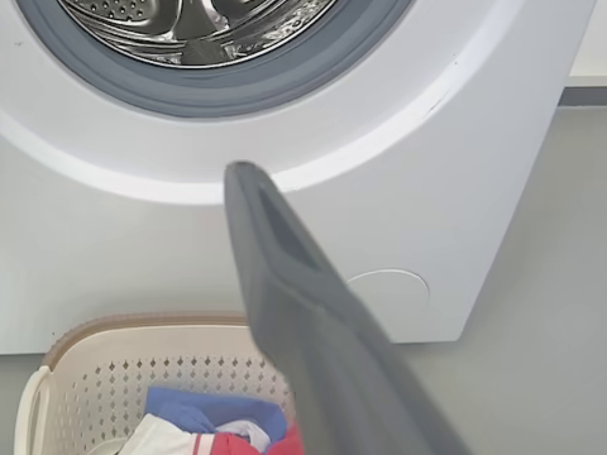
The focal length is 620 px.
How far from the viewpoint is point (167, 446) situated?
0.52 meters

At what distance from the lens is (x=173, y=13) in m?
0.83

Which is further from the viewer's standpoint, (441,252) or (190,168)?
(441,252)

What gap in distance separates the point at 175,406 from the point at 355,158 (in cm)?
26.8

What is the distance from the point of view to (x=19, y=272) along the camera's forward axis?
1.854ft

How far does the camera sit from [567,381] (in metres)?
0.81

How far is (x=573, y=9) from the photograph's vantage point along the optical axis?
53.9 centimetres

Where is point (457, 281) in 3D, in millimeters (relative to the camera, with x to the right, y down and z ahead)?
(151, 52, 714)

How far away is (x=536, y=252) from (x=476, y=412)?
32.8 centimetres

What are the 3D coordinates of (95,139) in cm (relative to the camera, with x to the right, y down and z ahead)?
(-17.8, -7.5, 51.7)

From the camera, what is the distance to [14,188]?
1.663 ft

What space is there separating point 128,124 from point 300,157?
160 millimetres

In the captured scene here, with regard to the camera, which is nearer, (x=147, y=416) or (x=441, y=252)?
(x=147, y=416)

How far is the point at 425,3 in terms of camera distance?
1.720 ft

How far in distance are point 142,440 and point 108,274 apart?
6.19 inches

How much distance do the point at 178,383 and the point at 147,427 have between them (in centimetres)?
7.9

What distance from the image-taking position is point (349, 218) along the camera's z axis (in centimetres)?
62.1

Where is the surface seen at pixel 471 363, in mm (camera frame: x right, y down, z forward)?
(182, 151, 806)

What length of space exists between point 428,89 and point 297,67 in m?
0.12

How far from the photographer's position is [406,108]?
57.6cm
